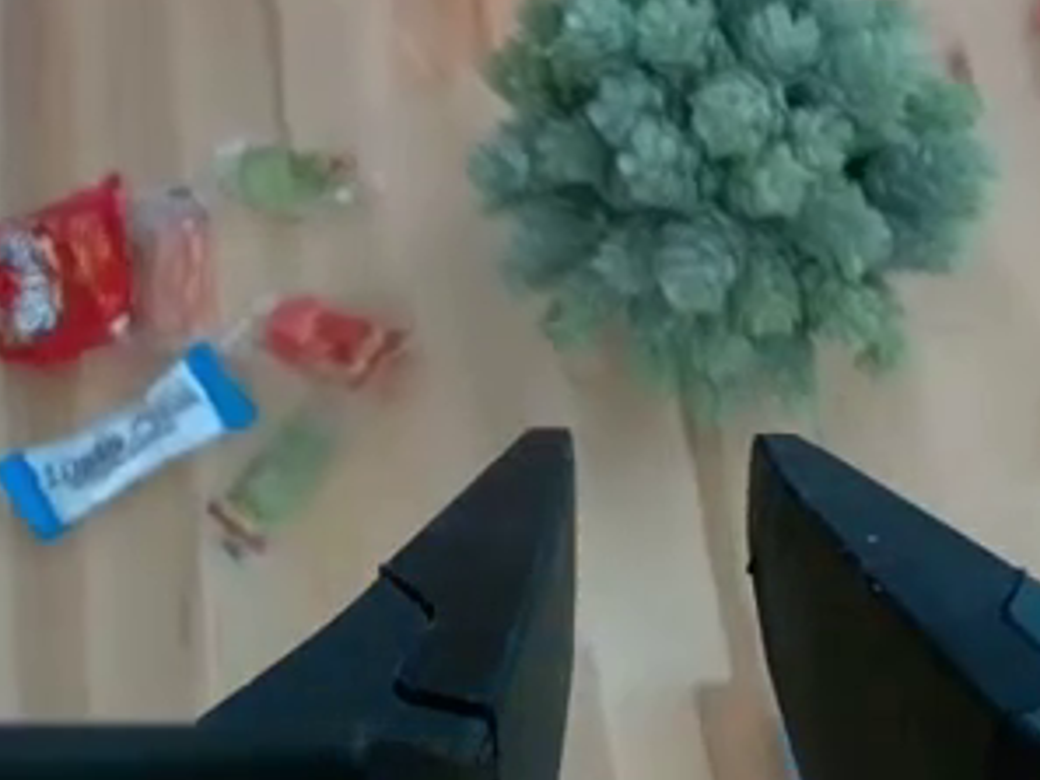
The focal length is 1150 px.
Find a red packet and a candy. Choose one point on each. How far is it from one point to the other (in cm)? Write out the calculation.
Red packet: at (47, 257), depth ≈ 43.4 cm
Candy: at (64, 477), depth ≈ 40.6 cm
Gap in the image plane ≈ 8.2 cm
Depth gap = 43.4 − 40.6 = 2.8 cm
Distance = √(gap in the image plane² + depth gap²) = √(8.2² + 2.8²) = 8.7 cm
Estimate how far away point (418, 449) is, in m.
0.410
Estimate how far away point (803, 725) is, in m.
0.093
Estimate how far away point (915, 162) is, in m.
0.307
